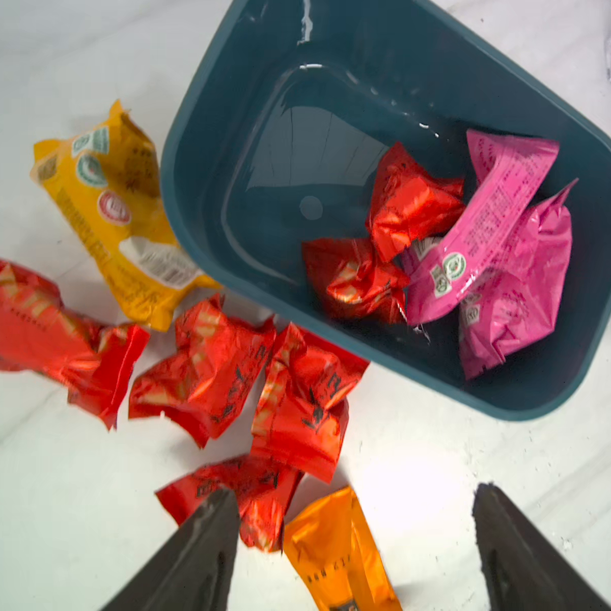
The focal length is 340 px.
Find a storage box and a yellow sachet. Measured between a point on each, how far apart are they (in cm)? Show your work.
Storage box: pixel (184, 159), depth ~ 15.6 cm
Yellow sachet: pixel (111, 211), depth ~ 15.4 cm
Gap across the image ~ 3.9 cm
Depth gap = 15.6 - 15.4 = 0.2 cm
Straight-line distance = sqrt(gap across the image**2 + depth gap**2) = sqrt(3.9**2 + 0.2**2) = 3.9 cm
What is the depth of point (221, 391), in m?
0.180
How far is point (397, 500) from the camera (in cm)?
24.2
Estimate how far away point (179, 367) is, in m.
0.186
